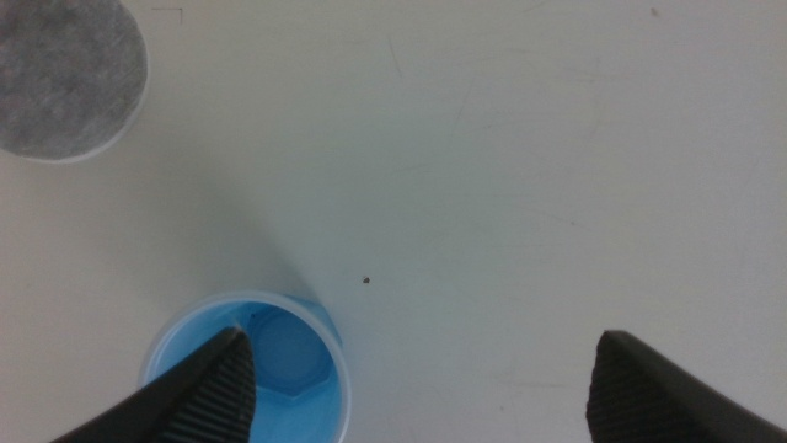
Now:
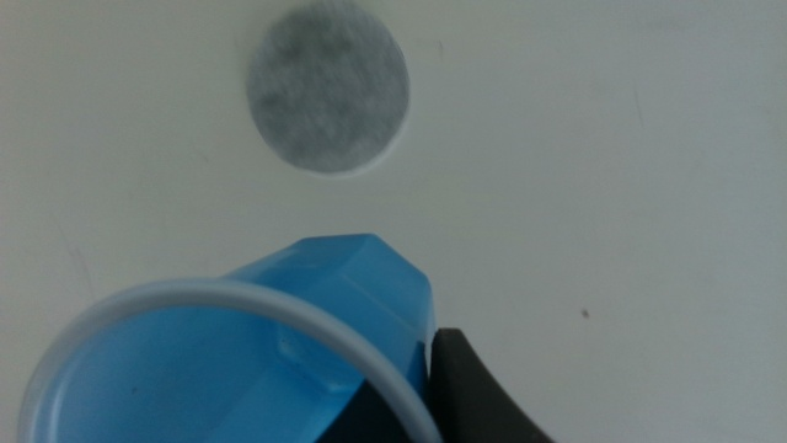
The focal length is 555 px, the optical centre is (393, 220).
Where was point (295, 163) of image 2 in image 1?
[21, 150]
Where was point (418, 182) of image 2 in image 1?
[172, 161]
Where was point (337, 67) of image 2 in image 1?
[58, 38]
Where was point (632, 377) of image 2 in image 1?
[422, 343]
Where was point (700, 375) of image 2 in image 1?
[488, 331]
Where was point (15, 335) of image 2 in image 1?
out of view
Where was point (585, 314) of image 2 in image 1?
[366, 280]
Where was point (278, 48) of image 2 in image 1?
out of view
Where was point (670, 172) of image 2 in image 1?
[433, 125]
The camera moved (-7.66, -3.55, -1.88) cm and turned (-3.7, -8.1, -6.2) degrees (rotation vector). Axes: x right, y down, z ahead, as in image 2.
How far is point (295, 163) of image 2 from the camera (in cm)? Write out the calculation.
In image 1: (21, 150)
Lens distortion: small
With the camera's turn undone = (21, 150) rotated by (3.7, 8.1, 6.2) degrees = (132, 87)
Shift in x = 132 − 295 = -163 px
Pixels from centre = 132 − 393 = -261 px
Depth = (focal length × move right − pixels from centre × move ahead) / shift = (555 × (-7.66) − (-261) × (-1.88)) / (-163) = (-4251.3 − 490.68) / (-163) = -4741.98 / (-163) = 29.1 cm
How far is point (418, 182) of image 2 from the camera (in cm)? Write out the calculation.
In image 1: (172, 161)
Lens distortion: small
With the camera's turn undone = (172, 161) rotated by (3.7, 8.1, 6.2) degrees = (266, 109)
Shift in x = 266 − 418 = -152 px
Pixels from centre = 266 − 393 = -127 px
Depth = (focal length × move right − pixels from centre × move ahead) / shift = (555 × (-7.66) − (-127) × (-1.88)) / (-152) = (-4251.3 − 238.76) / (-152) = -4490.06 / (-152) = 29.5 cm
